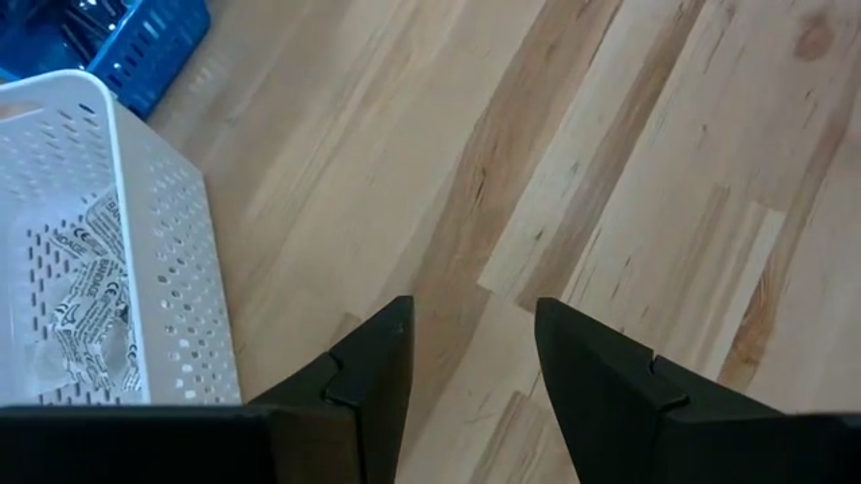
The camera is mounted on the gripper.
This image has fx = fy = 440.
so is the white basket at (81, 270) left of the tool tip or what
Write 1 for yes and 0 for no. 1
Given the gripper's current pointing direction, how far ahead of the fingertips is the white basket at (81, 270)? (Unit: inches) Roughly 4.8in ahead of the tips.
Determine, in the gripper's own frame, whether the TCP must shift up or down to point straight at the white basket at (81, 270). It's down.
